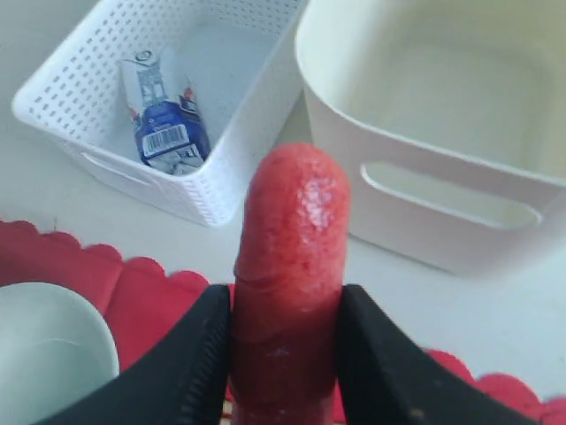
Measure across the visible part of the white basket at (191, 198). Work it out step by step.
Real span: about 16.1 cm
Opposite edges: (77, 26), (280, 130)
Apparent span = sqrt((280 - 77)^2 + (130 - 26)^2) = 228 px
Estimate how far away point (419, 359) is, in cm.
7.4
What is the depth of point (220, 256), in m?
0.319
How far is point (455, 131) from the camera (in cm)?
34.6
